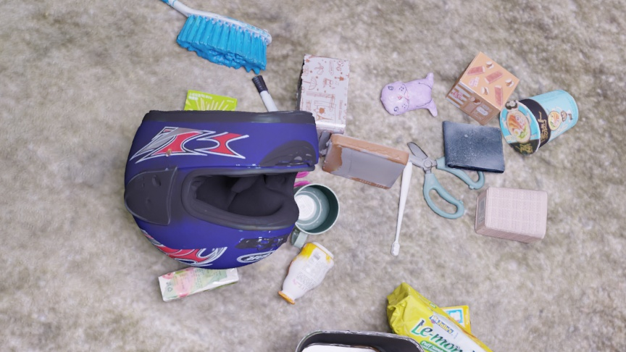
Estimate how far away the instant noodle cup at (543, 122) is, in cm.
127.2
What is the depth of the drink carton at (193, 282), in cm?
110.1
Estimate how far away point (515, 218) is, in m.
1.183
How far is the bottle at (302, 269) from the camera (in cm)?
113.5
